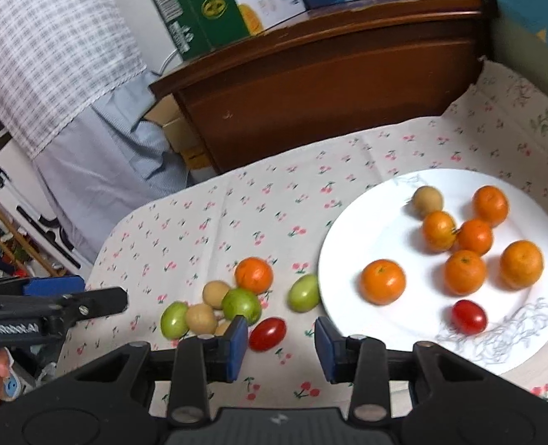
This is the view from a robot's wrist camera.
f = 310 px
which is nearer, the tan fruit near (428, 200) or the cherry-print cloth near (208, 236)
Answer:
the tan fruit
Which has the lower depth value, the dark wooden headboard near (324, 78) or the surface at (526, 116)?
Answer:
the surface at (526, 116)
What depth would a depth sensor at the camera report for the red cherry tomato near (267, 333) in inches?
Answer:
8.5 in
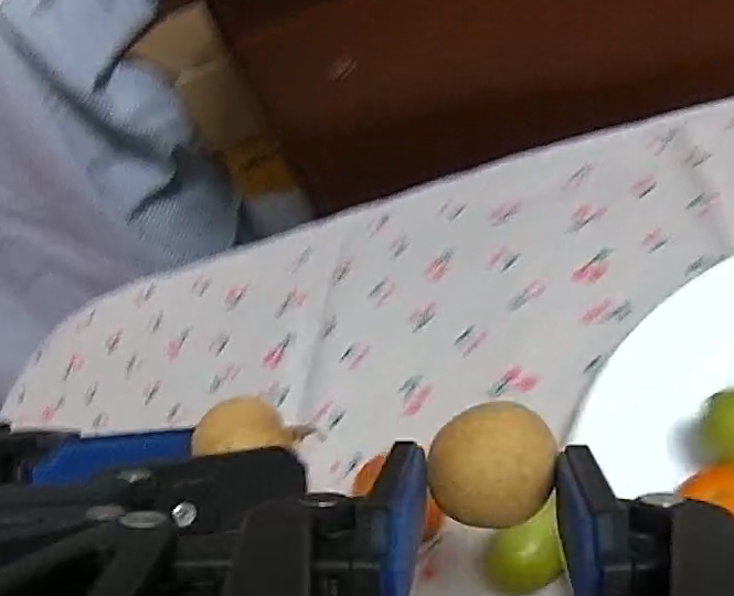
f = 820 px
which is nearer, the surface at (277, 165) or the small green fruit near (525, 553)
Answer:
the small green fruit near (525, 553)
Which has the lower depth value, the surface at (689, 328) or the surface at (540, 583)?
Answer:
the surface at (540, 583)
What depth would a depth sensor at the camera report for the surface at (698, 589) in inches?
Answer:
2.9 in
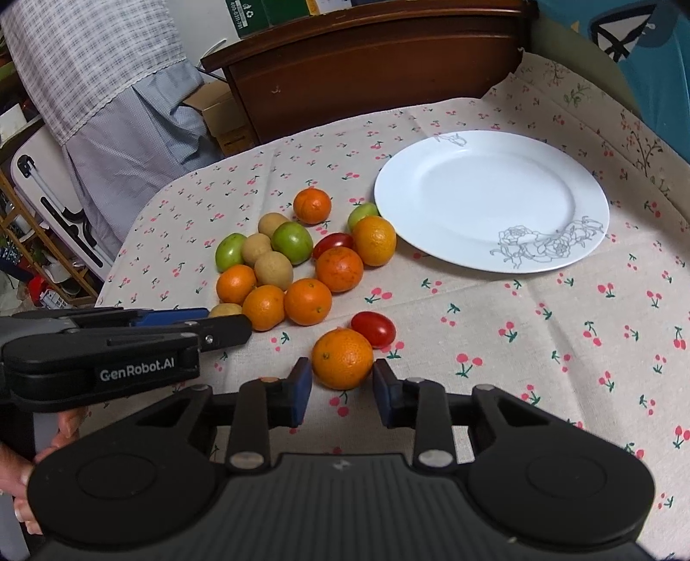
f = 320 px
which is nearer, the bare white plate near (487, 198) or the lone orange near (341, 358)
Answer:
the lone orange
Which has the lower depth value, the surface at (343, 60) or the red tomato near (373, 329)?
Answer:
the red tomato near (373, 329)
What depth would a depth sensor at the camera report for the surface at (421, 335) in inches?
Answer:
7.2 in
